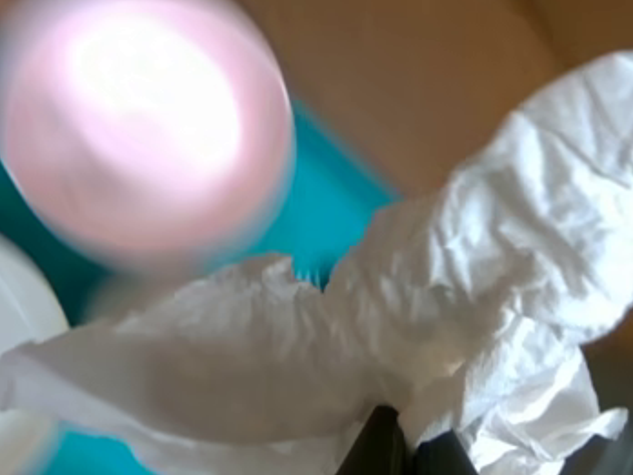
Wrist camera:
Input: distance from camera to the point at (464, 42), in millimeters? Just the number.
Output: 378
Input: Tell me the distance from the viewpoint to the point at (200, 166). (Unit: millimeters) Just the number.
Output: 300
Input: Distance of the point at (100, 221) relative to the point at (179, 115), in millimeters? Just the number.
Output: 60
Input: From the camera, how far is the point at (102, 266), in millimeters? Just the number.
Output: 303
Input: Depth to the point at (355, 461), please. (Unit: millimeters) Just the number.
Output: 74
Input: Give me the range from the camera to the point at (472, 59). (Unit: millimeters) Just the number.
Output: 381
